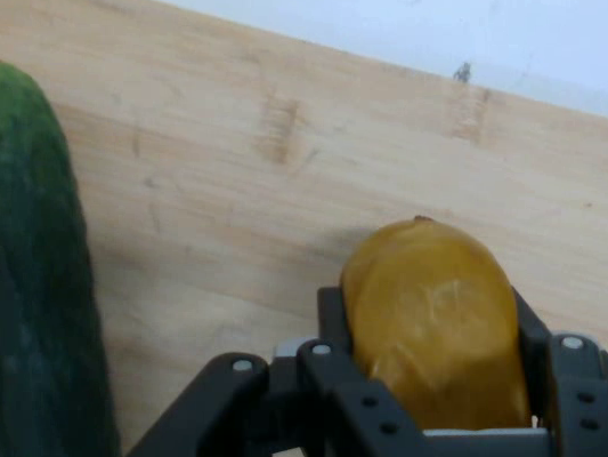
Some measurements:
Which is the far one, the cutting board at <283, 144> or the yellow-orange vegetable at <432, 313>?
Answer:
the cutting board
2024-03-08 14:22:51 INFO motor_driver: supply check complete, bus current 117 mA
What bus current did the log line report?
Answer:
The log line reported a bus current of 117 mA.
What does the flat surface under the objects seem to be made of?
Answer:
Light-coloured wood or bamboo
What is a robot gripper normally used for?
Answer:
It is used to grasp, hold and move objects.
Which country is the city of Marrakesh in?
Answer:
Morocco
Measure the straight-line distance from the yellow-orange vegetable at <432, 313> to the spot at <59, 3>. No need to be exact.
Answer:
0.15 meters
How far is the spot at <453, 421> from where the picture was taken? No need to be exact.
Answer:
0.15 meters
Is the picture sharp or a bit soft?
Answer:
A bit soft
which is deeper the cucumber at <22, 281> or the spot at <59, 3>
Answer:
the spot at <59, 3>
